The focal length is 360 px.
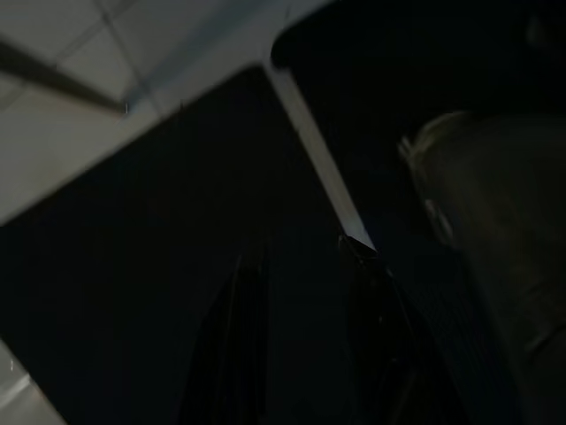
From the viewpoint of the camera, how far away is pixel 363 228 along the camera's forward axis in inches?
16.20

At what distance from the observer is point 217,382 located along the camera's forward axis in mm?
64

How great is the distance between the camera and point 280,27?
44.5 centimetres

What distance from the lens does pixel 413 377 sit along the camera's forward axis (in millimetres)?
67

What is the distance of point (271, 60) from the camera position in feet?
1.465

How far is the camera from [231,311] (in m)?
0.077

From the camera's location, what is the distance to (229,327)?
73mm
